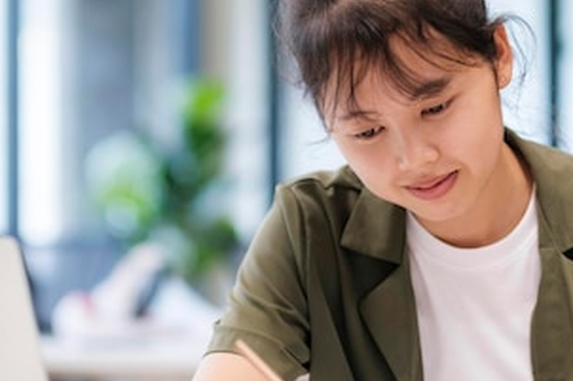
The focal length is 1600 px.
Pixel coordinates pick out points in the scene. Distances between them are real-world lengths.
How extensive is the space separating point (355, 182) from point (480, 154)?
10.5 inches

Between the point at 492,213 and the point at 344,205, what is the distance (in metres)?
0.18

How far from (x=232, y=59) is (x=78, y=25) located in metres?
0.89

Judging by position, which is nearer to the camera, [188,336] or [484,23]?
[484,23]

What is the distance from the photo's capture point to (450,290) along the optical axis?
184cm

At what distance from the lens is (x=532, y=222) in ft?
6.03

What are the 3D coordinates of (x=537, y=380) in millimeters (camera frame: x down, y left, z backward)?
(210, -279, -1776)

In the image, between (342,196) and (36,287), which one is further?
(36,287)

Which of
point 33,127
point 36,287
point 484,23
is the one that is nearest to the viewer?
point 484,23

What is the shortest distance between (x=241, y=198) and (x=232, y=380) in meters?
6.20

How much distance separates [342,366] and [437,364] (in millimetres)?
111

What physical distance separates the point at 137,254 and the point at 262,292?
289cm

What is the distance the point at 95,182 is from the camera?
749 centimetres

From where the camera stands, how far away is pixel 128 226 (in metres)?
7.39

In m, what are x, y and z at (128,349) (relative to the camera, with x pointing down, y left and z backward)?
(0.40, 0.40, -4.05)

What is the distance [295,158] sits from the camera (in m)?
7.80

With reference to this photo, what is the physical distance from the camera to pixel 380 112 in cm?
163

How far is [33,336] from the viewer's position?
3.91ft

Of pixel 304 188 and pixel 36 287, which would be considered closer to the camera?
pixel 304 188

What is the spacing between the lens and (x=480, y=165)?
1693 mm

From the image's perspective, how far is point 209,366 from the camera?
1698mm

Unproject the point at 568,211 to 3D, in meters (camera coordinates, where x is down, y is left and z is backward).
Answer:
(0.02, -0.32, -1.82)

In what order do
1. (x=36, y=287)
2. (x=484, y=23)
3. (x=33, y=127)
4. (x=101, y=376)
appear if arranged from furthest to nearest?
1. (x=33, y=127)
2. (x=36, y=287)
3. (x=101, y=376)
4. (x=484, y=23)
